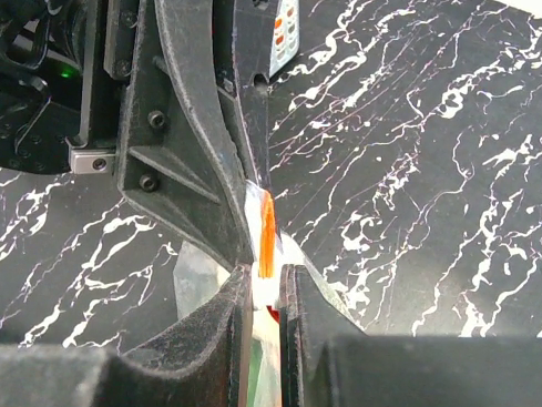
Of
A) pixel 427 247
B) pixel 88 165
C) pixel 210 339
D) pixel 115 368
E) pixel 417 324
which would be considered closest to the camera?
pixel 115 368

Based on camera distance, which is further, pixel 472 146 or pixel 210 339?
pixel 472 146

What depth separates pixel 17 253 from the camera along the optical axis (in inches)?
18.78

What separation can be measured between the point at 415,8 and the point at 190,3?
0.497 metres

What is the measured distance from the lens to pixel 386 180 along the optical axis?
447mm

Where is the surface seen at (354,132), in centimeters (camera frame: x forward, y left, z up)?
(48.3, -9.2, 7.8)

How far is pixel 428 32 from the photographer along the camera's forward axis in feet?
1.775

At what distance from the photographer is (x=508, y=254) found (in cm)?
38.8

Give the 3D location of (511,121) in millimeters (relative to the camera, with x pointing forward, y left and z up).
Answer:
(458, -259, 89)

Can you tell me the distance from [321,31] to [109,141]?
1.455 feet

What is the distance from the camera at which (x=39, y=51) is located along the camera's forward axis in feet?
0.777

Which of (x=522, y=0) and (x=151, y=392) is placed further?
(x=522, y=0)

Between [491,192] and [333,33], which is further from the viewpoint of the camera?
[333,33]

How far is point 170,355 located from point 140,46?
5.05 inches

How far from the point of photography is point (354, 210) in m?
0.437

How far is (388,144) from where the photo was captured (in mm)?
469

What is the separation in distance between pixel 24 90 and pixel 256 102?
14.1cm

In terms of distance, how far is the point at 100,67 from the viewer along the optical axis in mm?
181

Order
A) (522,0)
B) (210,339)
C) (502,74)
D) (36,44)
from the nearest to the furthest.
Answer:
(210,339), (36,44), (502,74), (522,0)

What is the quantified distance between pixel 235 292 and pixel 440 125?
0.416 metres

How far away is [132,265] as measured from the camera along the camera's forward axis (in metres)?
0.447

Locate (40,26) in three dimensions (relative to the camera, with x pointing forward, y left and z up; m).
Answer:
(0.228, 0.116, 0.089)

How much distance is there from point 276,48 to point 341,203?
196mm
